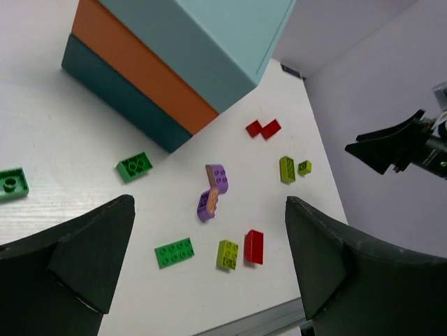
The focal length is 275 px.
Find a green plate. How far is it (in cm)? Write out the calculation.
Pixel: (174, 252)
Endpoints: (171, 243), (178, 263)
Apparent span = √((178 − 171)² + (263 − 243)²) = 21 px
Actual span ≈ 3.3 cm
Depth = focal length × actual span ÷ apparent span = 275 × 3.3 ÷ 21 = 43.2 cm
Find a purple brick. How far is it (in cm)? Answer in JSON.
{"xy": [217, 176], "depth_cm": 54.4}
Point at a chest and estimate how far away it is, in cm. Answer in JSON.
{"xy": [160, 63], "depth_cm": 36.6}
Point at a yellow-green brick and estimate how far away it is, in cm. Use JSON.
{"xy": [228, 254], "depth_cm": 49.2}
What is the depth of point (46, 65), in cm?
43.0
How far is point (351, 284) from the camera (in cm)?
7.5
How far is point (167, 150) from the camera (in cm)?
50.4
